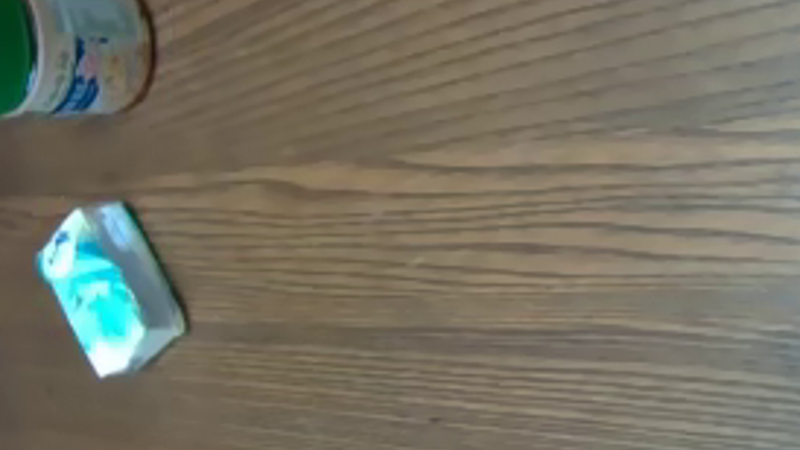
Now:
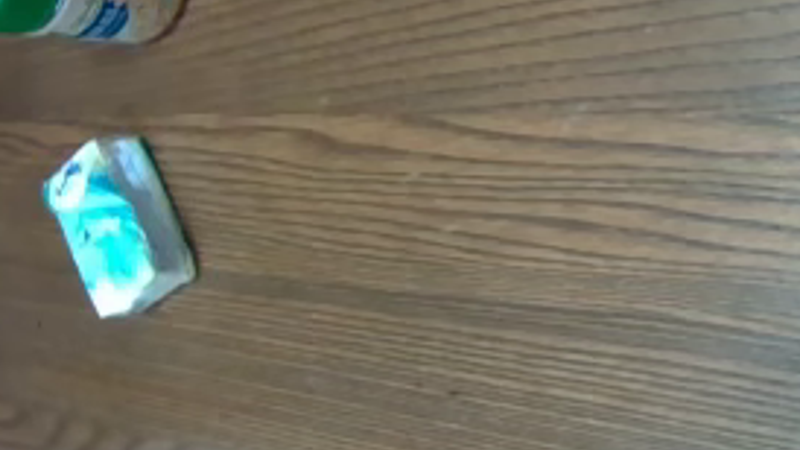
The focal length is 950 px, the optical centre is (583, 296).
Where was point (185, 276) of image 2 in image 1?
[176, 330]
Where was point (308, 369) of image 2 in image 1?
[298, 409]
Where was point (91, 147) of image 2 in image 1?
[77, 215]
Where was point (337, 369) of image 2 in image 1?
[325, 407]
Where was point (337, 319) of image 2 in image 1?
[320, 359]
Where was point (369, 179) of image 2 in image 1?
[336, 222]
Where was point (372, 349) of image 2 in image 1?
[355, 384]
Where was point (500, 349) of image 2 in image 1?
[473, 374]
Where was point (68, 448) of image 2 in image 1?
out of view
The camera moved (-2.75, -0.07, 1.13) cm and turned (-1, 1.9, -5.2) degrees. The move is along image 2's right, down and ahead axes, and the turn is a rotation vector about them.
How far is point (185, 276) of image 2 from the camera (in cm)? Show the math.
Match in image 1: (176, 330)
Lens distortion: small
Corrected for the turn = (176, 330) rotated by (1, -1.9, 5.2) degrees = (138, 275)
Shift in x = 138 − 185 = -47 px
Pixels from centre = 138 − 583 = -445 px
Depth = (focal length × move right − pixels from centre × move ahead) / shift = (950 × (-2.75) − (-445) × 1.13) / (-47) = (-2612.5 − (-502.85)) / (-47) = -2109.65 / (-47) = 44.9 cm
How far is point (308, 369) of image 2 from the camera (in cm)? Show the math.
Match in image 1: (298, 409)
Lens distortion: small
Corrected for the turn = (298, 409) rotated by (1, -1.9, 5.2) degrees = (255, 365)
Shift in x = 255 − 308 = -53 px
Pixels from centre = 255 − 583 = -328 px
Depth = (focal length × move right − pixels from centre × move ahead) / shift = (950 × (-2.75) − (-328) × 1.13) / (-53) = (-2612.5 − (-370.64)) / (-53) = -2241.86 / (-53) = 42.3 cm
